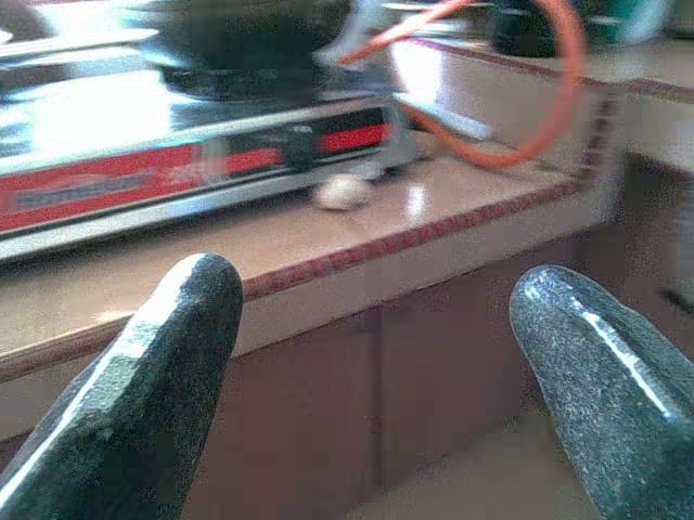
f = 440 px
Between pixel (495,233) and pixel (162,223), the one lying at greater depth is pixel (495,233).
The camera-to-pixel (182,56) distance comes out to 474 mm.
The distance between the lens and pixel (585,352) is 74 mm.
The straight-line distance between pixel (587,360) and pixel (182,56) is 517 mm.
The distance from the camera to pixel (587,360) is 73 mm.
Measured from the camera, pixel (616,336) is 69 mm away.
